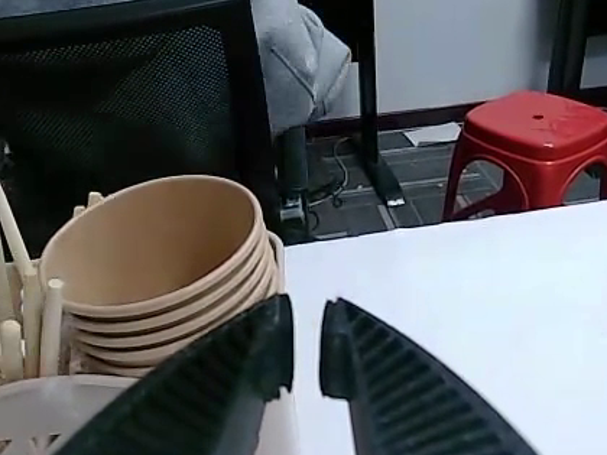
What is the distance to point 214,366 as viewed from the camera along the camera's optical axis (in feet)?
0.375

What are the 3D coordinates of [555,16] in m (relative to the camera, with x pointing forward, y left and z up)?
(2.074, -0.819, 0.686)

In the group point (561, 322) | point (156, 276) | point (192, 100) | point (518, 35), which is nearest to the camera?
point (156, 276)

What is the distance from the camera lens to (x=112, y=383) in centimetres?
20.3

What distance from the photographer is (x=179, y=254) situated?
0.854 ft

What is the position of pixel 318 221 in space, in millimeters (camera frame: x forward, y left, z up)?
(1818, -43, 16)

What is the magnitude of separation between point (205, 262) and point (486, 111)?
124.8 centimetres

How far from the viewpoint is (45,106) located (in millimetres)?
594

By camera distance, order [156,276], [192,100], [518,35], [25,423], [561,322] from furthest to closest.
[518,35], [192,100], [561,322], [156,276], [25,423]

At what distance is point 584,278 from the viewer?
45.9 cm

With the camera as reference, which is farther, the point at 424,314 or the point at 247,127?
the point at 247,127

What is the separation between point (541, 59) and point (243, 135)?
1756mm

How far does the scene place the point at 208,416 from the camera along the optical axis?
0.326ft

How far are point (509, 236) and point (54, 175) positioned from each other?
1.421 feet

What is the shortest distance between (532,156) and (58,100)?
37.61 inches

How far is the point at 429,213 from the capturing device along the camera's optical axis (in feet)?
5.872

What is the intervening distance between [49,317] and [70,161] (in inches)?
18.90

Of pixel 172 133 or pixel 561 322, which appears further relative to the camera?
pixel 172 133

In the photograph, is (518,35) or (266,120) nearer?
(266,120)

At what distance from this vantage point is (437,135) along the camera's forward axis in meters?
2.185

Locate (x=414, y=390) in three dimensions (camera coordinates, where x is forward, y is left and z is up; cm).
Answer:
(10.3, -1.8, -2.6)

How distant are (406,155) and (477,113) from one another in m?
0.692

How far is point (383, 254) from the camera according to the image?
50.4cm
